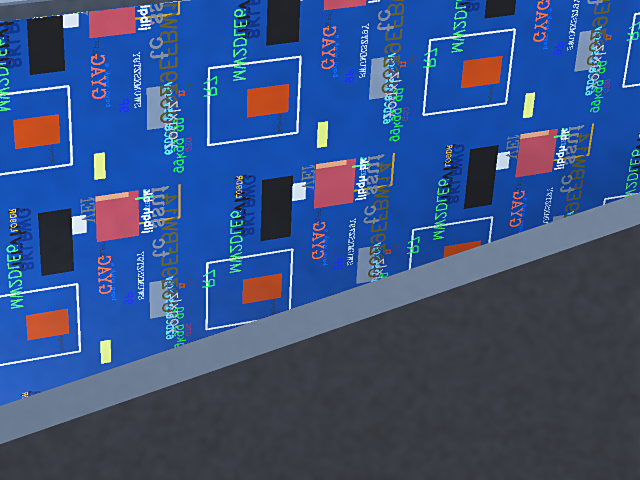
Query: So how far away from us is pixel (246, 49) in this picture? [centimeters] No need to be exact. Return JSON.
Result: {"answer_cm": 87}
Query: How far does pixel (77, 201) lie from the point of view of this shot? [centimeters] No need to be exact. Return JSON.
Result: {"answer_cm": 89}
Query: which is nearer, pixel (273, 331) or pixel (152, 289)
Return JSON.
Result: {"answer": "pixel (273, 331)"}
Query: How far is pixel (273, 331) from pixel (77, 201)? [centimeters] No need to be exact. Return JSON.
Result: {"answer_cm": 22}
